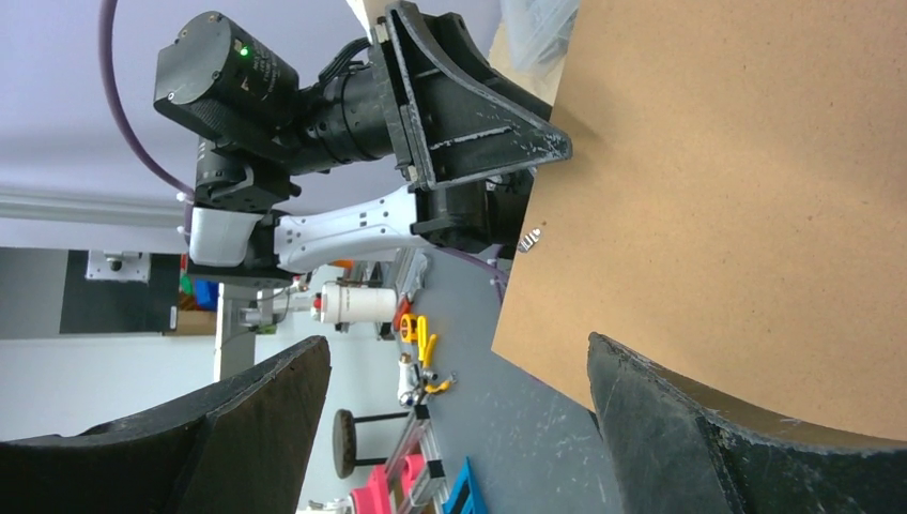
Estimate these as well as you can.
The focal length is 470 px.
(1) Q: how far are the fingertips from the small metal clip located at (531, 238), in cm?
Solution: Roughly 18.7 cm
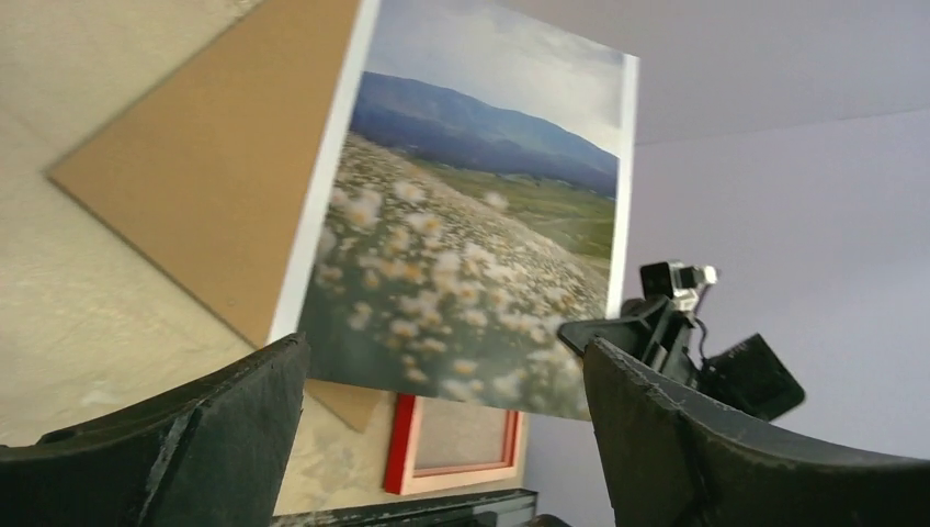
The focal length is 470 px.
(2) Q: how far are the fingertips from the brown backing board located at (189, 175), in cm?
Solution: Roughly 23.4 cm
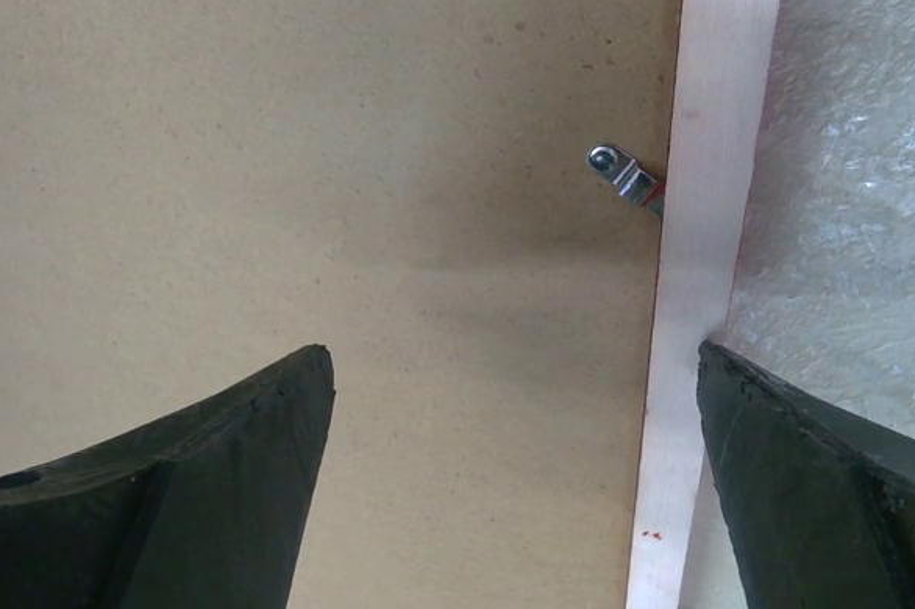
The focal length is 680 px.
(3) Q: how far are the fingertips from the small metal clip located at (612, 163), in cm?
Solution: Roughly 5.0 cm
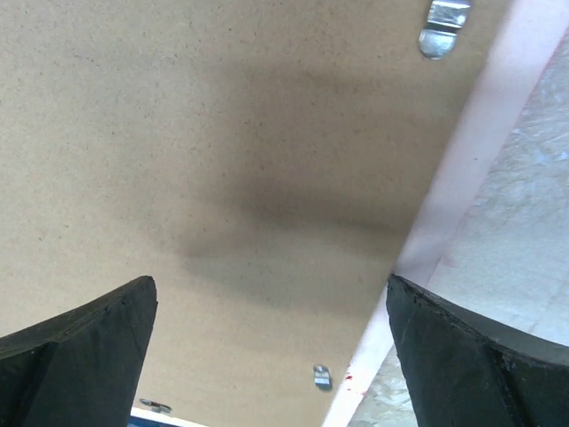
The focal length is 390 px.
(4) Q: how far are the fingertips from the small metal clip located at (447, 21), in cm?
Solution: Roughly 10.5 cm
